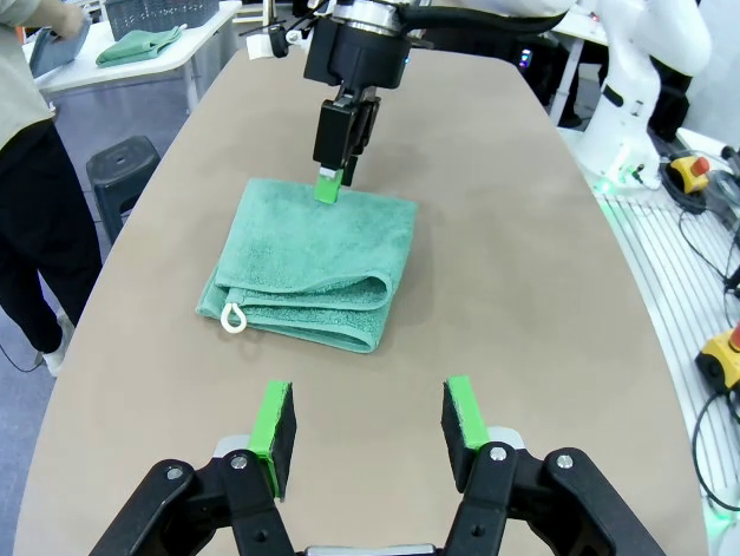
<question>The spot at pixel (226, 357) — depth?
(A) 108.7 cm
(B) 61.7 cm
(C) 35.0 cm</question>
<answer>C</answer>
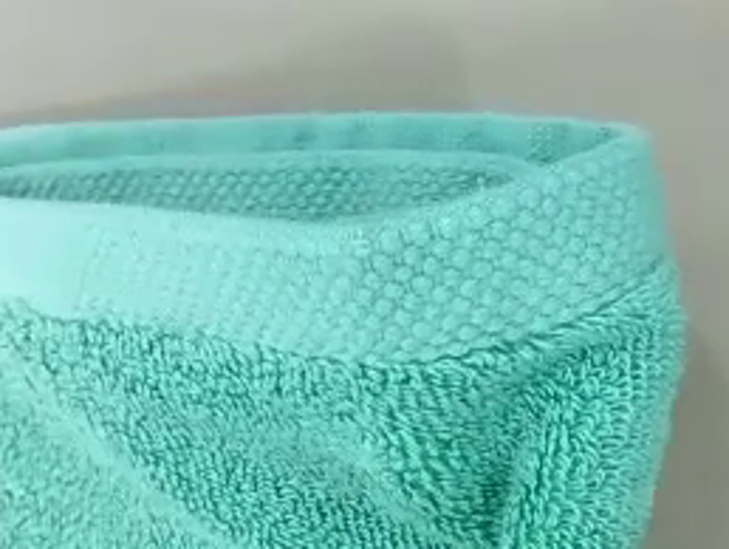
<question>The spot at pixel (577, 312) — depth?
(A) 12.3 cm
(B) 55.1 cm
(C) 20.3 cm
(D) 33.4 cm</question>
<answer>A</answer>
